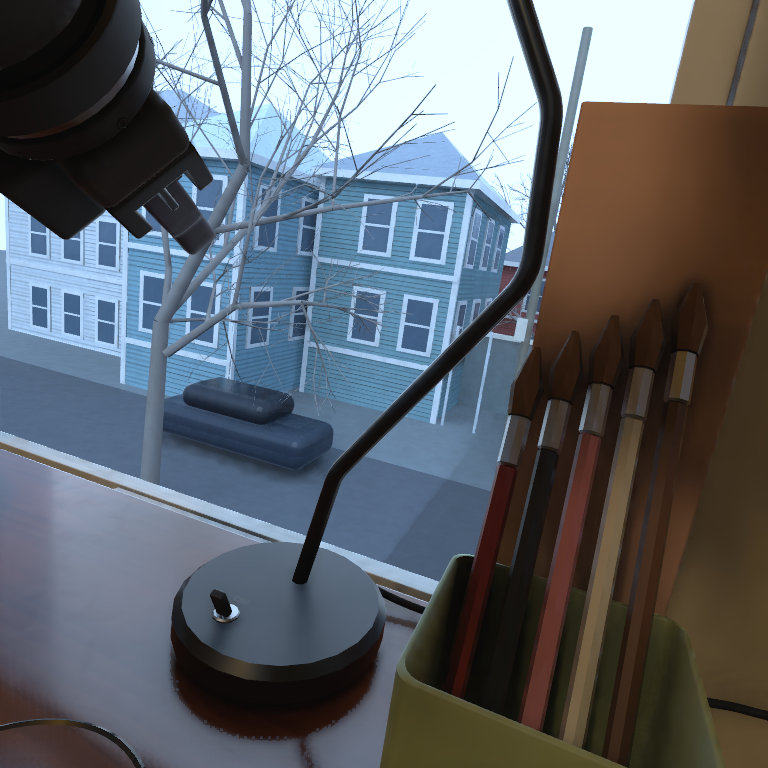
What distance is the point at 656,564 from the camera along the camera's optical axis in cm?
22.1

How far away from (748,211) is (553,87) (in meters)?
0.12

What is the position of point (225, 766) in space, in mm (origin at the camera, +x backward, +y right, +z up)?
(-279, -84, -202)

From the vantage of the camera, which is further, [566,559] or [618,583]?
[618,583]

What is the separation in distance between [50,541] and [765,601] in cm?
55.4

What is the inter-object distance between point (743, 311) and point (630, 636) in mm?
162

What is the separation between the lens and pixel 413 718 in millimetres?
171

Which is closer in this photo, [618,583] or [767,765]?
[618,583]

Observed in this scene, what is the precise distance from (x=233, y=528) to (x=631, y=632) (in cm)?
50.2

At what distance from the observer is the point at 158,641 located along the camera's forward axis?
35.7 cm

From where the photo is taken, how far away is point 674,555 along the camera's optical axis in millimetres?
287

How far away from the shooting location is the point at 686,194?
257mm

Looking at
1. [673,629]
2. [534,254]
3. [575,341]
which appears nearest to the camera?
[673,629]

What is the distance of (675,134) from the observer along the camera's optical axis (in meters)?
0.26

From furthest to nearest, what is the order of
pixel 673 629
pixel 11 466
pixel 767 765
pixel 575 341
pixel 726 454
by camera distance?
pixel 11 466 → pixel 767 765 → pixel 726 454 → pixel 575 341 → pixel 673 629

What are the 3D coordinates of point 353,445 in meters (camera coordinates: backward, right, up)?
(-0.357, -0.021, -0.042)

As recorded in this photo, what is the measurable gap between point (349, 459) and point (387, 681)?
0.487 feet

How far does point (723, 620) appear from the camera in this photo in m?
0.38

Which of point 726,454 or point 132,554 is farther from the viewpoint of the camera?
point 132,554

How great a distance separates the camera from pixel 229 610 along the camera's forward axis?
0.34m

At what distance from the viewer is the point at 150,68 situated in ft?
0.55

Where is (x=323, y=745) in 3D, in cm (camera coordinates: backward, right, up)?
(-29.8, -3.4, -20.4)

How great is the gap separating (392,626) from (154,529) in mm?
240
